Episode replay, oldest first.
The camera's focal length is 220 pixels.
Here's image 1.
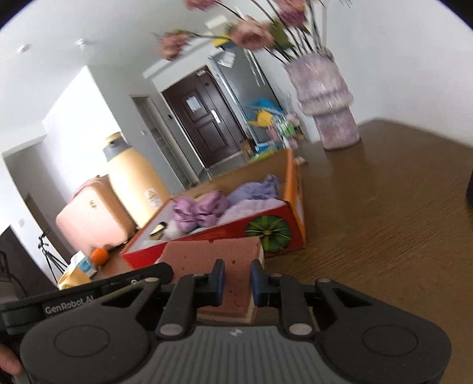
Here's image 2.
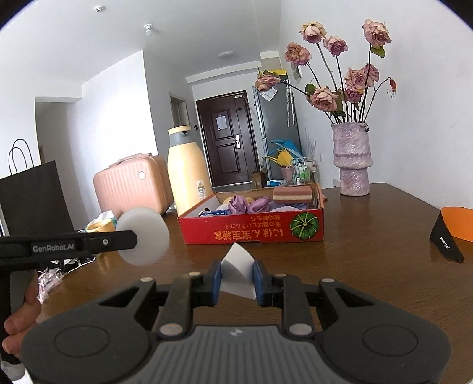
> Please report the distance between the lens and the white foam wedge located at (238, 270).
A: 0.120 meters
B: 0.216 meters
A
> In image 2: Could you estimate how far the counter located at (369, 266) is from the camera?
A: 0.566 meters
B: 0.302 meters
B
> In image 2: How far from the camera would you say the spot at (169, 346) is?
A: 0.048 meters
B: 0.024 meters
A
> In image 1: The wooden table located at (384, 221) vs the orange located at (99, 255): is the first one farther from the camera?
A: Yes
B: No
B
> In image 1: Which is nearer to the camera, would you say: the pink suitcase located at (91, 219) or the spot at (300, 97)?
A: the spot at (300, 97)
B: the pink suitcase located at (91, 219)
A
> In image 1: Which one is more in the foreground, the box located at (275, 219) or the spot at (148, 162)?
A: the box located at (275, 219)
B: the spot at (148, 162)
A
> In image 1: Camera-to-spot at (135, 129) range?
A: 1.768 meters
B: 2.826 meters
B
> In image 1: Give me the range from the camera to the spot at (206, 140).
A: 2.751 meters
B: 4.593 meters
B
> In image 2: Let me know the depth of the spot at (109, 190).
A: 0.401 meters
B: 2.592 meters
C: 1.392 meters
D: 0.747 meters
D
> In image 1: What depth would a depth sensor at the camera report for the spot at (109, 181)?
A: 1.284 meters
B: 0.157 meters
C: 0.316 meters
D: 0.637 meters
D
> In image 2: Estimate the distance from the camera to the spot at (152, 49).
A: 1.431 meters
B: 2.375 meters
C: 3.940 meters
B
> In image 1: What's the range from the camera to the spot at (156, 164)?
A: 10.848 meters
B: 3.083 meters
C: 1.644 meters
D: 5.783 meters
B
